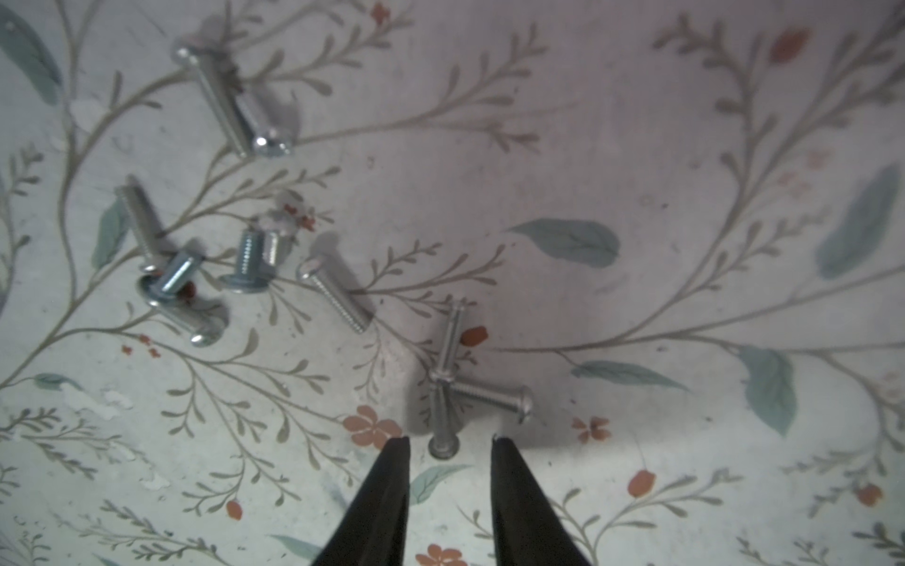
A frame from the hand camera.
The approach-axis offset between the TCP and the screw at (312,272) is 1.1 centimeters.
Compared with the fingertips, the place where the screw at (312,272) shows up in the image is higher.
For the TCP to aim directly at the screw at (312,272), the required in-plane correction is 3.6 centimeters to the left and 5.2 centimeters up.
